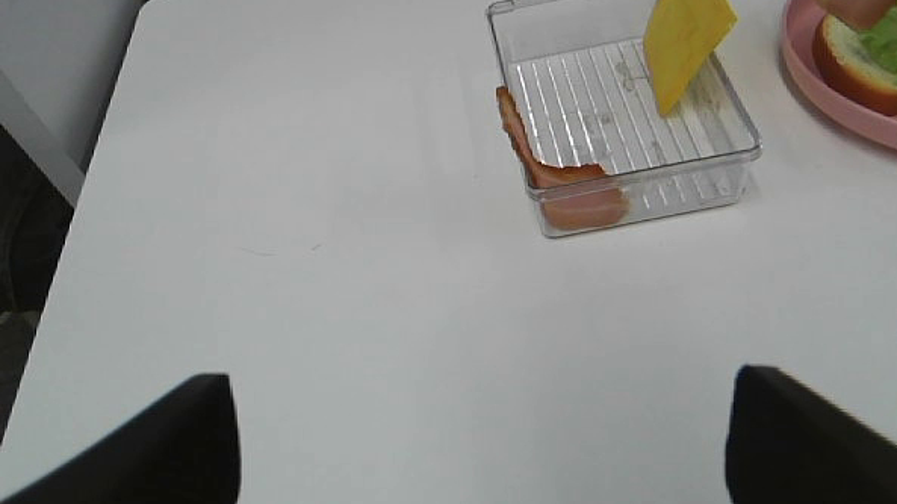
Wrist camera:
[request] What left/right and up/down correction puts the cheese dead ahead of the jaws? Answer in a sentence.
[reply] Aligning the claw with the cheese in the gripper frame takes 14.0 cm right and 2.4 cm up.
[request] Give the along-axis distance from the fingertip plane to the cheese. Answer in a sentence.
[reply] Looking down the gripper's axis, the fingertips are behind the cheese by 39.4 cm.
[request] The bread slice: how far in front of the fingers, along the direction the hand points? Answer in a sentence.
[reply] Along the tool axis, the bread slice sits beyond the tool tip by 37.6 cm.
